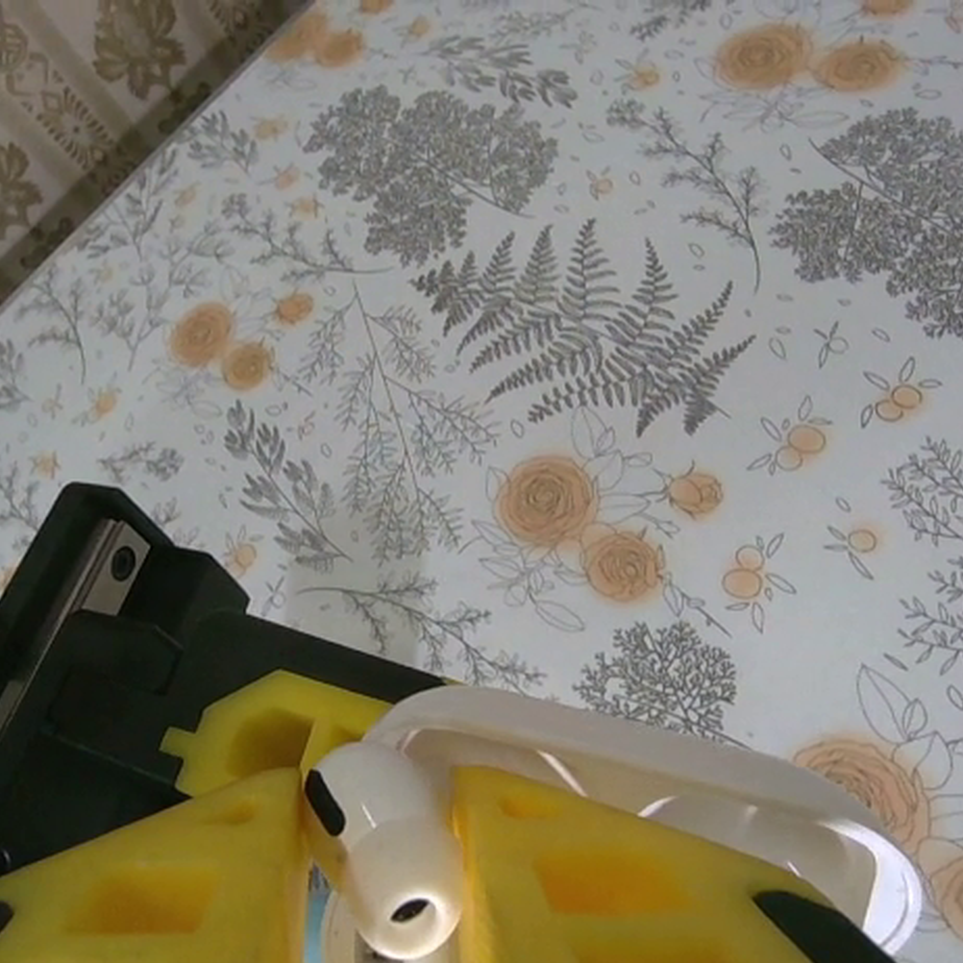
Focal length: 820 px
Would you need to slide right to line up with the white charging case at (676,803)? (Y/N) Y
Guess how far the white charging case at (676,803) is from the lens. 9 centimetres
